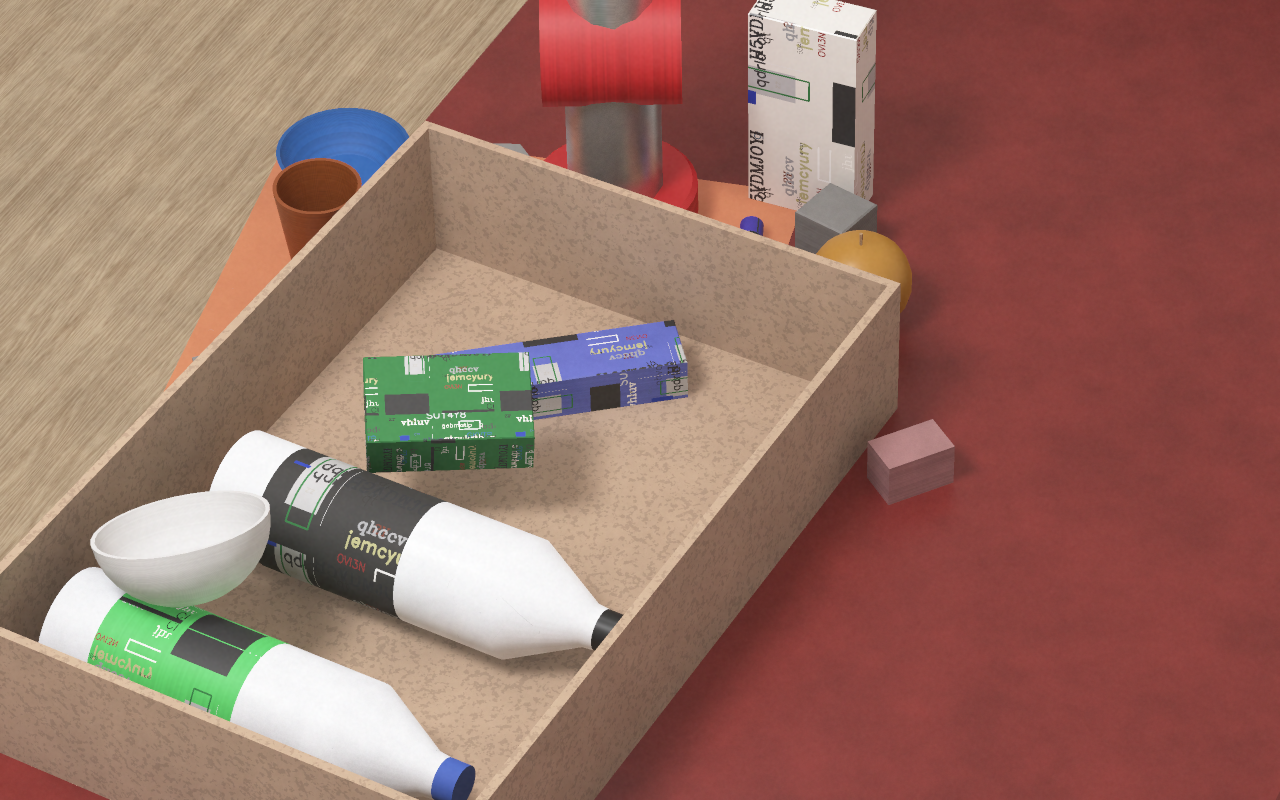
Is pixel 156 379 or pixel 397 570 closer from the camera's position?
pixel 397 570

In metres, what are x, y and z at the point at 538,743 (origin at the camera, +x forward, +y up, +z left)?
(2.780, -0.220, 0.065)

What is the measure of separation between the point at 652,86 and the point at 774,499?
37.0 cm

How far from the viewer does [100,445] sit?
4258mm

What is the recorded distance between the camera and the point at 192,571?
2858 mm

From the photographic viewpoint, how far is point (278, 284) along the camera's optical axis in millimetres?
3116

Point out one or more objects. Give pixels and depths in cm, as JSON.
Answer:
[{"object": "bottle", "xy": [413, 553], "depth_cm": 296.1}]

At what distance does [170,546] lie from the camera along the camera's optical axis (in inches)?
116.58

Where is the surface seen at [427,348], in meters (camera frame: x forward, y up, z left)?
(3.239, 0.038, 0.159)

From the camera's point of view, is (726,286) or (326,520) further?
(726,286)

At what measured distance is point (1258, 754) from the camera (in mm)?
2917

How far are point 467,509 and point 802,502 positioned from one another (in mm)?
242

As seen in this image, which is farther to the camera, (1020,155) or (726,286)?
(1020,155)

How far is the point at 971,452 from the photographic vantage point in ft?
10.32

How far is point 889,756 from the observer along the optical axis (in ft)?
9.59

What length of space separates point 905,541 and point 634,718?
276 mm

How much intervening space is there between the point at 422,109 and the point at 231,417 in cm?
156.4

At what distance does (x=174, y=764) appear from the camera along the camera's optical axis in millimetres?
2842
